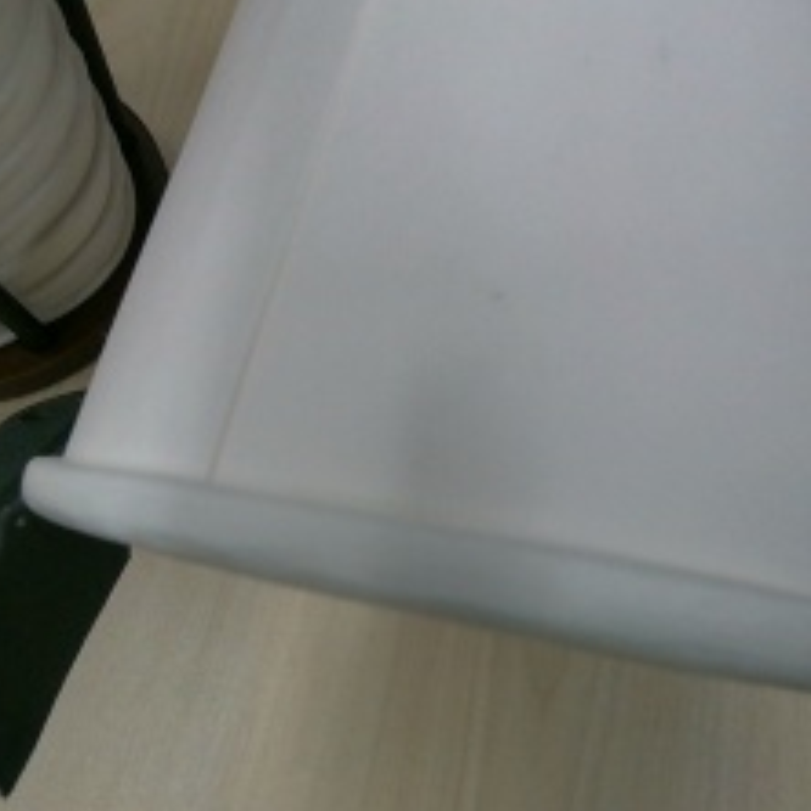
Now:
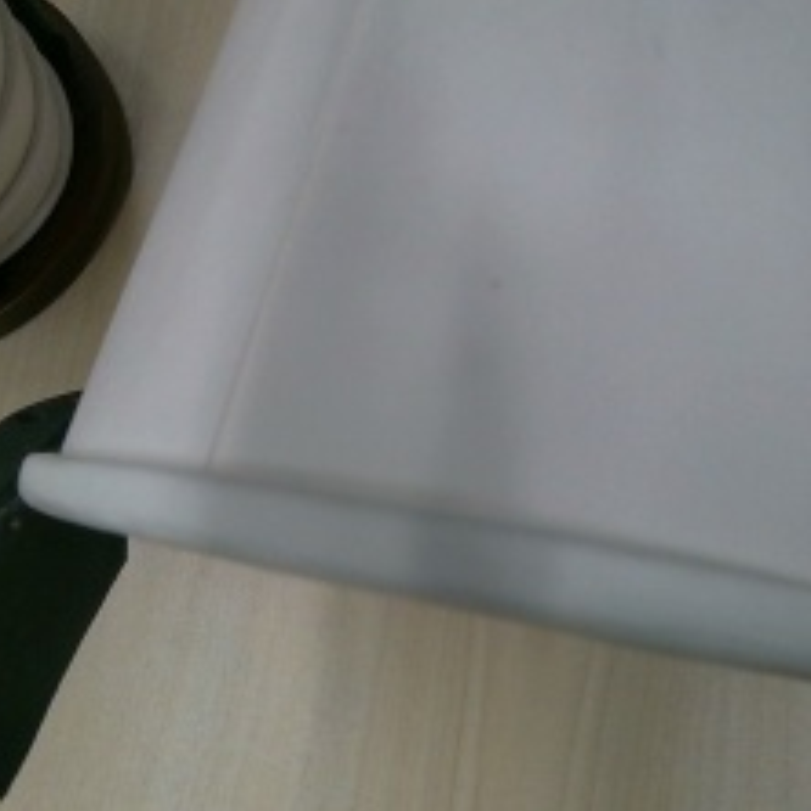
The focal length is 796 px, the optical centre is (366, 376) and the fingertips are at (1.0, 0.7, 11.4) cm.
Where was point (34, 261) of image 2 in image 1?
[84, 321]
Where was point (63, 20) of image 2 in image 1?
[143, 128]
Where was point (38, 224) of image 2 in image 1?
[94, 288]
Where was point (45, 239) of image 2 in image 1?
[96, 303]
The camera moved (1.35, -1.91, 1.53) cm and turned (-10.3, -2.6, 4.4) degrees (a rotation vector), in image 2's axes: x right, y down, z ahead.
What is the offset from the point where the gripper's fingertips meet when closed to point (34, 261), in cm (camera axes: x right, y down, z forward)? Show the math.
In image 1: (84, 321)
Lens distortion: small
Corrected for the turn = (84, 321) rotated by (10.3, 2.6, -4.4) degrees = (108, 197)
Parallax in x = 108 − 34 = 74 px
Pixels from centre = 108 − 366 = -258 px
Depth = (focal length × move right − pixels from centre × move ahead) ÷ parallax = (796 × 1.35 − (-258) × 1.53) ÷ 74 = (1074.6 − (-394.74)) ÷ 74 = 1469.34 ÷ 74 = 19.9 cm
Right of the camera = (x − centre x) × depth ÷ focal length = (34 − 366) × 19.9 ÷ 796 = -8.3 cm
Down from the camera = (y − centre y) × depth ÷ focal length = (261 − 376) × 19.9 ÷ 796 = -2.9 cm
From the fingertips = (right, down, depth) − fingertips = (-8.3, -2.9, 19.9) − (1.0, 0.7, 11.4) = (-9.3, -3.6, 8.5) cm
Between the fingers? no
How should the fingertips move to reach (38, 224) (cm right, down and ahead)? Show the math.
In image 1: (94, 288)
Lens distortion: small
Corrected for the turn = (94, 288) rotated by (10.3, 2.6, -4.4) degrees = (114, 162)
Parallax in x = 114 − 38 = 76 px
Pixels from centre = 114 − 366 = -252 px
Depth = (focal length × move right − pixels from centre × move ahead) ÷ parallax = (796 × 1.35 − (-252) × 1.53) ÷ 76 = (1074.6 − (-385.56)) ÷ 76 = 1460.16 ÷ 76 = 19.2 cm
Right of the camera = (x − centre x) × depth ÷ focal length = (38 − 366) × 19.2 ÷ 796 = -7.9 cm
Down from the camera = (y − centre y) × depth ÷ focal length = (224 − 376) × 19.2 ÷ 796 = -3.7 cm
From the fingertips = (right, down, depth) − fingertips = (-7.9, -3.7, 19.2) − (1.0, 0.7, 11.4) = (-8.9, -4.4, 7.8) cm
Between the fingers? no
